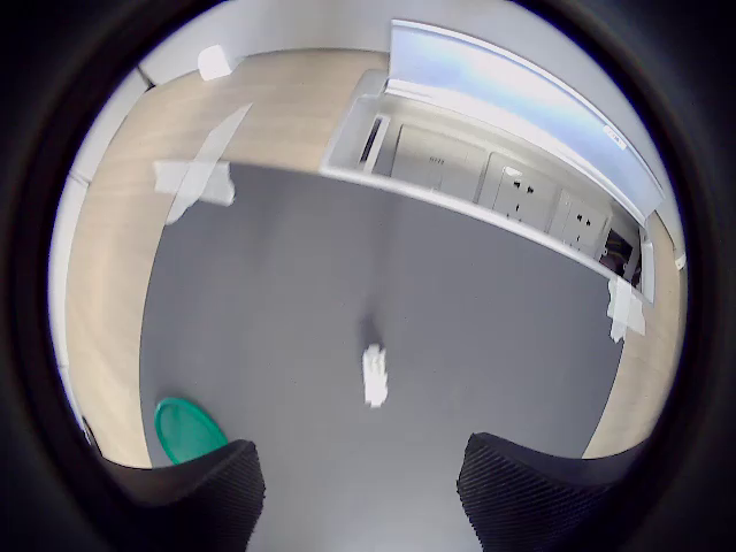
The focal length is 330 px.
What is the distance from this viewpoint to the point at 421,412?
178mm

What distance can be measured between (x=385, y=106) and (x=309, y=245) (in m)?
0.130

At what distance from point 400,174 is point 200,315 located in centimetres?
22.0

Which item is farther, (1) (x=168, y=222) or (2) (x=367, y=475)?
(1) (x=168, y=222)

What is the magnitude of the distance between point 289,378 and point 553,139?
27.1cm

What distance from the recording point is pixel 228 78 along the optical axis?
21.5 cm

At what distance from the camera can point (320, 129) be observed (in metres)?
0.201

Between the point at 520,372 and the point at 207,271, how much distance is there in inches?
8.41

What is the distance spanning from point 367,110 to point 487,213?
0.116 m

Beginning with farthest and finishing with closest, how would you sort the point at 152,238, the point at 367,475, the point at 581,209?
the point at 581,209 → the point at 152,238 → the point at 367,475

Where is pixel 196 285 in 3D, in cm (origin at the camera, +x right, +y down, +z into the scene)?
(-11.9, 0.0, 19.1)

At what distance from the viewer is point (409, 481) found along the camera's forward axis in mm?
171

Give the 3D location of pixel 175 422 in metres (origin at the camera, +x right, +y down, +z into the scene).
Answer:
(-0.155, 0.109, 0.178)

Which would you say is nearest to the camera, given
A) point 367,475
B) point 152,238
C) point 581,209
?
point 367,475

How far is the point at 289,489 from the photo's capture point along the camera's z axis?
172 mm

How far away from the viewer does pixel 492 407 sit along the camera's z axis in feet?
0.577

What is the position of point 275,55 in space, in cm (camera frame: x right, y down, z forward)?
(-9.7, -23.3, 21.6)

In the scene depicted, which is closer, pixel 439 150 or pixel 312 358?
pixel 312 358

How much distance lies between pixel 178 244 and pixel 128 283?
0.254ft

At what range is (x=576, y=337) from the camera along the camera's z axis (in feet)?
0.585

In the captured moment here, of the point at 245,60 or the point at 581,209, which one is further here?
the point at 581,209

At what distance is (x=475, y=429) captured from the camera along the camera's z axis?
0.573 feet

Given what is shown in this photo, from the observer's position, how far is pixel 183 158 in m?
0.205
